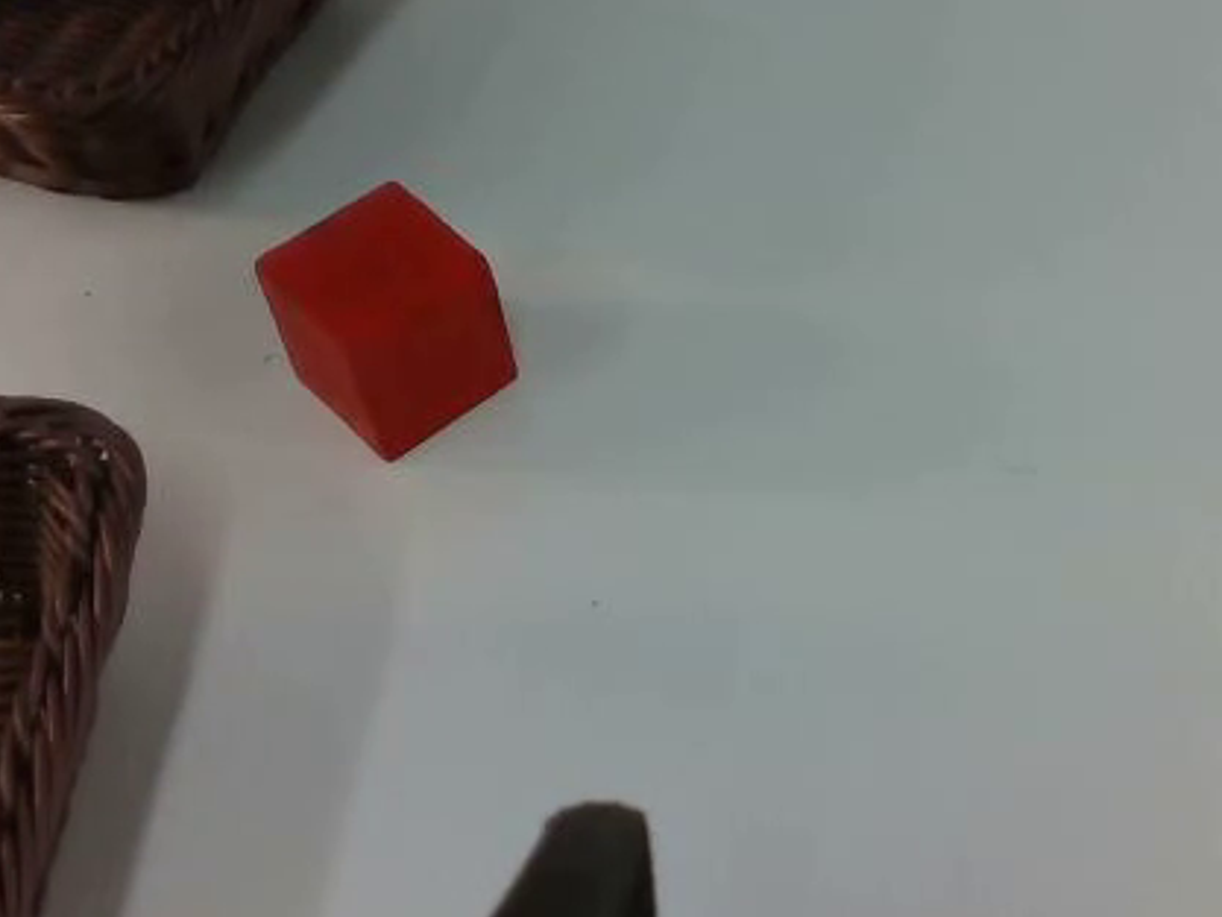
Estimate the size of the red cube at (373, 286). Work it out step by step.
Physical size ≈ 6.7 cm
Endpoints: (332, 214), (451, 420)
Size in pixels = √((451 - 332)² + (420 - 214)²) = 238 px
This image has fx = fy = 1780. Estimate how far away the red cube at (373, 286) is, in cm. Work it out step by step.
Depth = focal length · physical size / size in pixels = 1780 · 6.7 / 238 = 50.1 cm
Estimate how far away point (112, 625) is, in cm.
40.9
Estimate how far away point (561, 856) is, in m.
0.10
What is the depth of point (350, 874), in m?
0.42
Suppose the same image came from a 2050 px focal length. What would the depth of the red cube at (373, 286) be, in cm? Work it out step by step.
Depth = focal length · physical size / size in pixels = 2050 · 6.7 / 238 = 57.7 cm
